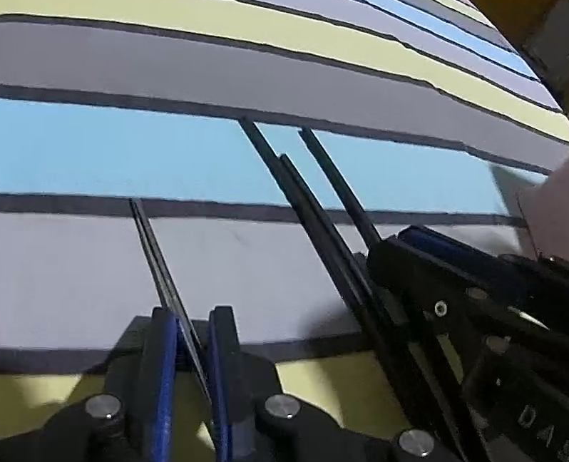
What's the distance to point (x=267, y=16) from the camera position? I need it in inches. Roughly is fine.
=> Roughly 10 inches from the viewpoint.
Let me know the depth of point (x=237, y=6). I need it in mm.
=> Roughly 233 millimetres from the viewpoint.
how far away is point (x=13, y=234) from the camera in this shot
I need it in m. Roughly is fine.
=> 0.11 metres from the camera.
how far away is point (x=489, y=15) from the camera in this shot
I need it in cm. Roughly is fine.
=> I'd say 157 centimetres.
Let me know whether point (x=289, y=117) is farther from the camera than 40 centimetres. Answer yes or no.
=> No.
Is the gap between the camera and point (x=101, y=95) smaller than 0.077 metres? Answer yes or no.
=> No.
